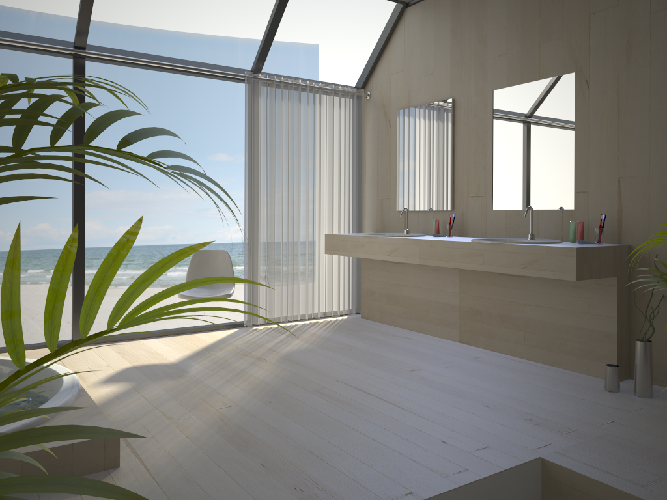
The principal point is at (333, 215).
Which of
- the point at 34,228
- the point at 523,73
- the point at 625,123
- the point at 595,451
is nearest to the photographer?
the point at 595,451

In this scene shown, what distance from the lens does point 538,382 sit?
10.7ft

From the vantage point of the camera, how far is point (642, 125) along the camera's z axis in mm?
3273

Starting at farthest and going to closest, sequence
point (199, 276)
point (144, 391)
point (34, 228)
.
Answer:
point (34, 228)
point (199, 276)
point (144, 391)

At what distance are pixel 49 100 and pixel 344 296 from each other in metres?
4.59

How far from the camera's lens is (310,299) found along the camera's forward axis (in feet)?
16.5

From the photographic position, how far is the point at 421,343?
4.23 m

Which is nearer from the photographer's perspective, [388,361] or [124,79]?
[388,361]

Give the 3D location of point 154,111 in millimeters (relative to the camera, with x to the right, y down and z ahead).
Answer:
(-4433, -2574, 14297)

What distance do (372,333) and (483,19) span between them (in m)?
2.53

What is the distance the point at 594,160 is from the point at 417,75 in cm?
179

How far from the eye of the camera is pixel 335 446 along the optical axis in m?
2.34

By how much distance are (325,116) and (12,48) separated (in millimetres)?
2437

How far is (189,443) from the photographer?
237 cm

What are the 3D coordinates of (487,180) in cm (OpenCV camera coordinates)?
(112, -25, 420)

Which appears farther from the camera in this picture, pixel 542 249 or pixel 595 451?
pixel 542 249

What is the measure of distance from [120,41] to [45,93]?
84.7 inches

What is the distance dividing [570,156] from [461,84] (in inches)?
44.1

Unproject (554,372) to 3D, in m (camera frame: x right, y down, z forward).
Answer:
(1.33, 0.94, 3.46)

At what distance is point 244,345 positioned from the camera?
163 inches

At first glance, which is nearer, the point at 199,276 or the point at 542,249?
the point at 542,249

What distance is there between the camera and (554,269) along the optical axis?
3.14 meters

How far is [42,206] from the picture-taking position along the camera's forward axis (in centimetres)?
1319
